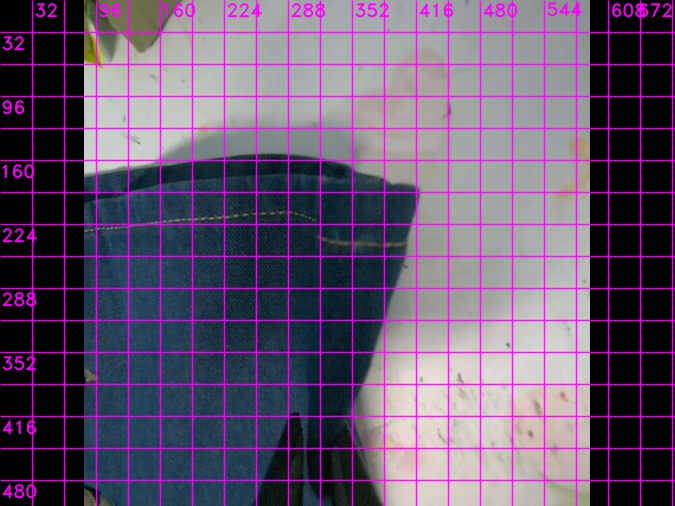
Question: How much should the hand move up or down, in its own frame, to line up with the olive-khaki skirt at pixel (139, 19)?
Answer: Up 11.9 cm

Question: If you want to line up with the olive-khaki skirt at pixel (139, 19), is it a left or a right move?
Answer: Left

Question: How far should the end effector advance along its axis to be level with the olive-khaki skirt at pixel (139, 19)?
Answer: 8.7 cm

